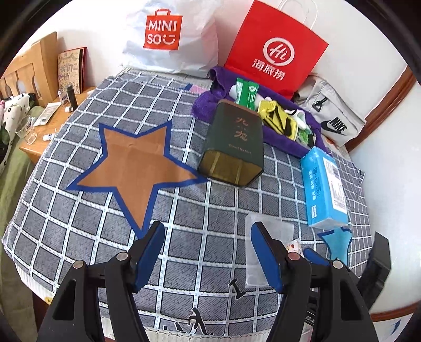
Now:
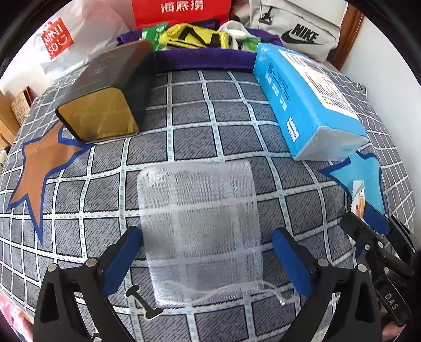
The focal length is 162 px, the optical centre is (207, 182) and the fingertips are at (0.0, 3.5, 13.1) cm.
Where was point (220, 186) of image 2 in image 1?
[280, 233]
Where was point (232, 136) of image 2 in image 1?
[286, 206]
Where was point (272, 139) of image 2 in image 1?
[301, 212]
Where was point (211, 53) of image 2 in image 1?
[286, 142]
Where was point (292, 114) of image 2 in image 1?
[316, 204]
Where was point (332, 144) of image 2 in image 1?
[329, 224]
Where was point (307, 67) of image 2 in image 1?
[333, 175]
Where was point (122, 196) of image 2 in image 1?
[236, 226]
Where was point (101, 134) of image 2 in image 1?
[214, 173]
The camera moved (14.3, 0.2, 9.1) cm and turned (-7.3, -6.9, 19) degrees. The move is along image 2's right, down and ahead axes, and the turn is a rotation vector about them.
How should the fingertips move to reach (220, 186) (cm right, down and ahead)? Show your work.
Match in image 1: (280, 233)
Lens distortion: too large to triangulate
Estimated depth ~ 12.5 cm
Right of the camera = (x - centre x) * depth / focal length = (220 - 207) * 12.5 / 162 = 1.0 cm
Down from the camera = (y - centre y) * depth / focal length = (186 - 182) * 12.5 / 162 = 0.3 cm
From the fingertips = (right, down, depth) - fingertips = (1.0, 0.3, 12.5) - (0.0, 3.5, 13.1) = (1.0, -3.2, -0.6) cm
Between the fingers? no
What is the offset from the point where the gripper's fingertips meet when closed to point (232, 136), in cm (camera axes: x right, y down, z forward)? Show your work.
Match in image 1: (286, 206)
Lens distortion: too large to triangulate
Estimated depth ~ 14.6 cm
Right of the camera ~ 2.3 cm
Down from the camera ~ -4.3 cm
From the fingertips = (right, down, depth) - fingertips = (2.3, -4.3, 14.6) - (0.0, 3.5, 13.1) = (2.3, -7.8, 1.5) cm
Between the fingers? no
